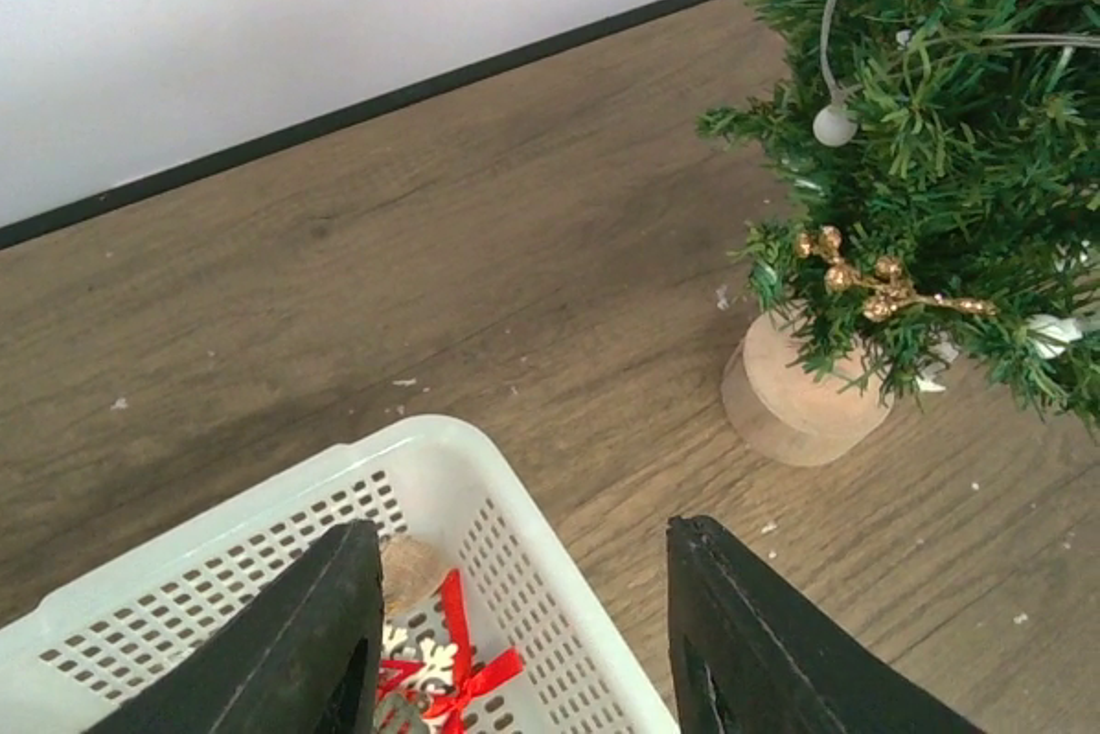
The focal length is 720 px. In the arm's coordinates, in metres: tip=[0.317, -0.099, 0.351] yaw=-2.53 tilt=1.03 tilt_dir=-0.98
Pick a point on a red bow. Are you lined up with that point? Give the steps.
Red bow: at (504, 668)
Going straight down, the gripper lands at: (503, 725)
Offset right in the image ≈ 0.000 m
Offset up in the image ≈ 0.024 m
Image right, in the arm's axes = (cos(yaw), sin(yaw)) = (cos(-2.53), sin(-2.53)) = (-0.819, -0.574)
Image up, in the arm's axes = (-sin(yaw), cos(yaw)) = (0.574, -0.819)
Move = offset right × image right + offset up × image up = 0.000 × (-0.819, -0.574) + 0.024 × (0.574, -0.819) = (0.014, -0.020) m
Target = tip + move = (0.317, -0.099) + (0.014, -0.020) = (0.331, -0.119) m
Length of the move = √(0.014² + (-0.020)²) = 0.024 m
Lined up (within 0.02 m)? 0.024 ≥ 0.02, so no
